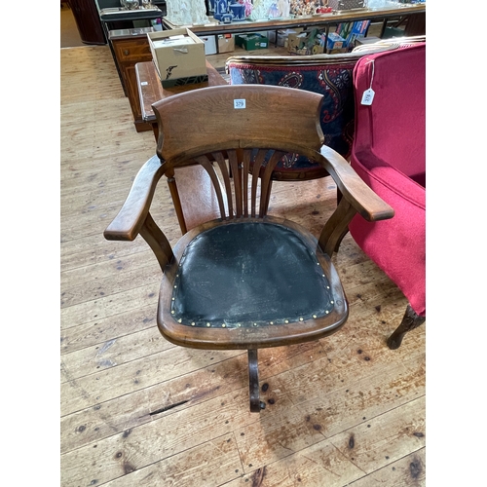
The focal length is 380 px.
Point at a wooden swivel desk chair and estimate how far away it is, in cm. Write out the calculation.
Pixel: (244, 243)
Edge pixels: (233, 88), (259, 409)
Apparent size = √((259 − 233)² + (409 − 88)²) = 322 px
Physical size ≈ 90.3 cm
Distance = focal length × physical size / apparent size = 380 × 90.3 / 322 = 106.6 cm
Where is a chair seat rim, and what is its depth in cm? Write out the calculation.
Pixel: (258, 330)
Edge pixels: (159, 307), (346, 301)
Apparent size = √((346 − 159)² + (307 − 301)²) = 187 px
Physical size ≈ 45.8 cm
Distance = focal length × physical size / apparent size = 380 × 45.8 / 187 = 93.1 cm
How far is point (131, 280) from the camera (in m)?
1.54
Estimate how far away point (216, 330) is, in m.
0.93
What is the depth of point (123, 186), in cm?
206.3
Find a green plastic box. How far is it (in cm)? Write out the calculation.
Pixel: (251, 41)
Edge pixels: (235, 40), (268, 42)
Apparent size = √((268 − 235)² + (42 − 40)²) = 33 px
Physical size ≈ 36.4 cm
Distance = focal length × physical size / apparent size = 380 × 36.4 / 33 = 419.2 cm
